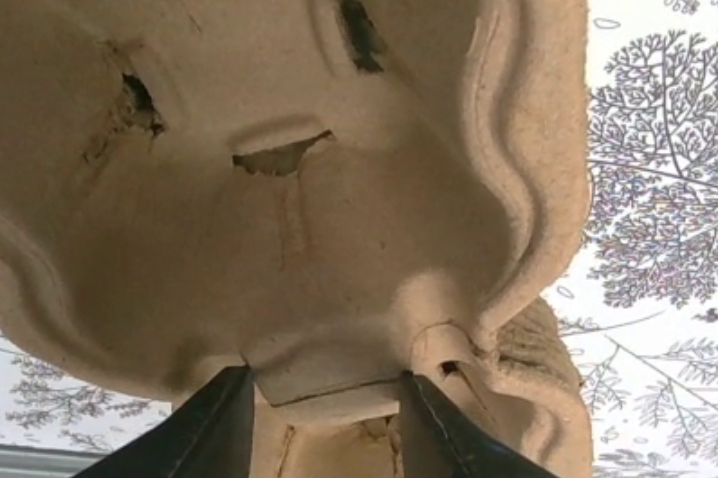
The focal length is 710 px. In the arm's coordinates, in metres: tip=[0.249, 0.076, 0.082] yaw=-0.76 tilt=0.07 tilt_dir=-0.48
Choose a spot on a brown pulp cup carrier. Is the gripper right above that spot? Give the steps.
Brown pulp cup carrier: at (208, 114)
Where the gripper would land: (325, 386)
Offset right in the image ≈ -0.022 m
Offset up in the image ≈ 0.038 m
Image right, in the arm's axes = (cos(yaw), sin(yaw)) = (cos(-0.76), sin(-0.76)) = (0.725, -0.689)
Image up, in the arm's axes = (-sin(yaw), cos(yaw)) = (0.689, 0.725)
Move = offset right × image right + offset up × image up = -0.022 × (0.725, -0.689) + 0.038 × (0.689, 0.725) = (0.010, 0.043) m
Goal = tip + move = (0.249, 0.076) + (0.010, 0.043) = (0.259, 0.119) m
Distance to move = √(0.010² + 0.043²) = 0.044 m
Lined up (within 0.02 m)? 0.044 ≥ 0.02, so no
